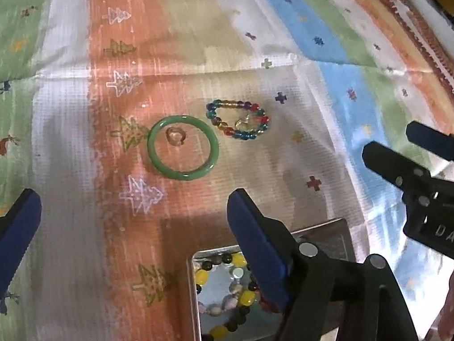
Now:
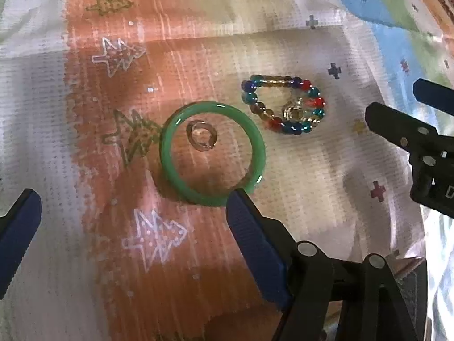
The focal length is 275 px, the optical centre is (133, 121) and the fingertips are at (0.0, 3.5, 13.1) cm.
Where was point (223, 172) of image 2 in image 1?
[189, 160]
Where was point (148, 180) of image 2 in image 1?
[138, 160]
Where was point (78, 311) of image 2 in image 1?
[85, 240]
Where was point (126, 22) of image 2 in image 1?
[130, 61]
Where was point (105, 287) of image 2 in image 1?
[106, 221]
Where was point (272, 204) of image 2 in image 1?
[224, 183]
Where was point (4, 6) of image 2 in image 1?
[43, 42]
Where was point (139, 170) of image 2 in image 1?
[133, 154]
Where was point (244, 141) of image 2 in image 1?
[205, 142]
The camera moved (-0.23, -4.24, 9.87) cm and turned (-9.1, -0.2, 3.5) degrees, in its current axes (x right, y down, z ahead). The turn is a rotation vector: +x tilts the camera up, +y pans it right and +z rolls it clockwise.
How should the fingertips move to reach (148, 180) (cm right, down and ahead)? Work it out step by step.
Same point in image 1: (138, 160)
Lens distortion: small
Without the rotation = (138, 160) rotated by (9.1, 0.2, -3.5) degrees = (140, 116)
Shift in y = 116 − 180 = -64 px
Pixels from centre = 116 − 121 = -5 px
Depth = (focal length × move down − pixels from centre × move ahead) ÷ shift = (275 × (-4.24) − (-5) × 9.87) ÷ (-64) = (-1166 − (-49.35)) ÷ (-64) = -1116.65 ÷ (-64) = 17.4 cm
Right of the camera = (x − centre x) × depth ÷ focal length = (148 − 133) × 17.4 ÷ 275 = 0.9 cm
Down from the camera = (y − centre y) × depth ÷ focal length = (180 − 121) × 17.4 ÷ 275 = 3.7 cm
Offset = (right, down, depth) − fingertips = (0.9, 3.7, 17.4) − (0.0, 3.5, 13.1) = (0.9, 0.2, 4.3) cm
Between the fingers? no
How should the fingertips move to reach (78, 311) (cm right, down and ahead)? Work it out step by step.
Same point in image 1: (85, 240)
Lens distortion: too large to triangulate
Estimated depth ≈ 13.4 cm
Right of the camera ≈ -3.3 cm
Down from the camera ≈ 11.4 cm
Offset = (right, down, depth) − fingertips = (-3.3, 11.4, 13.4) − (0.0, 3.5, 13.1) = (-3.3, 7.9, 0.3) cm
Between the fingers? no
